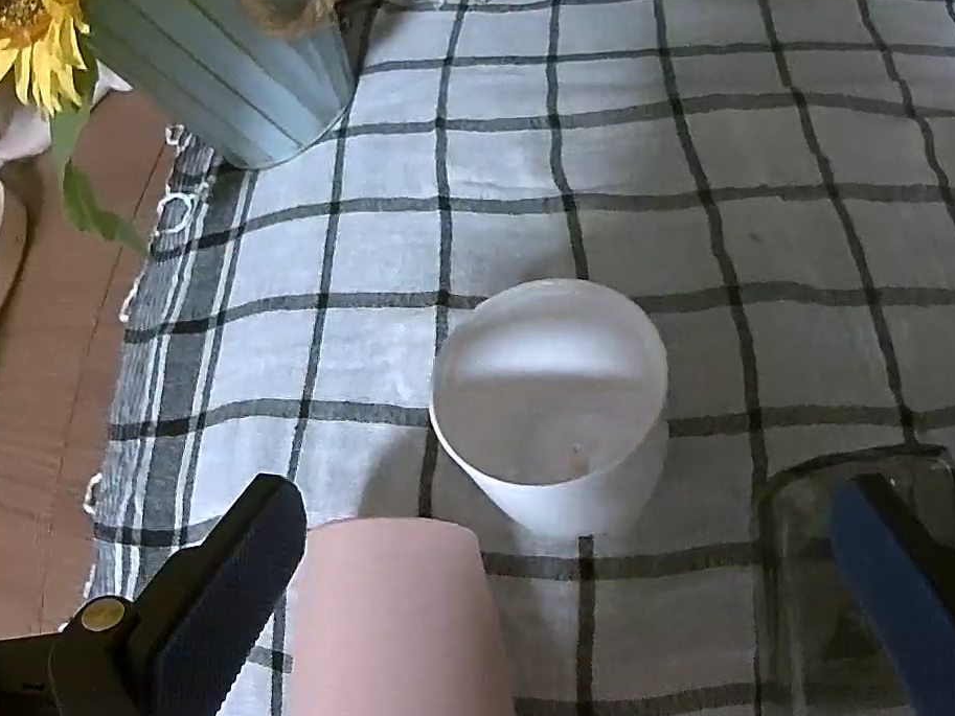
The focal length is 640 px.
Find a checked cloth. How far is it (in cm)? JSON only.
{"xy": [834, 126], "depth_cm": 28.4}
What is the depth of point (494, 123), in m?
0.317
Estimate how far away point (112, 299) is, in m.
0.316
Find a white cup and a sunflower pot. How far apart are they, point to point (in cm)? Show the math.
White cup: pixel (549, 391), depth ≈ 18.2 cm
Sunflower pot: pixel (200, 19), depth ≈ 22.8 cm
Difference in the image plane ≈ 21.4 cm
Depth difference = 22.8 − 18.2 = 4.6 cm
Total distance = √(difference in the image plane² + depth difference²) = √(21.4² + 4.6²) = 21.9 cm
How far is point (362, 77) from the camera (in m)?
0.358
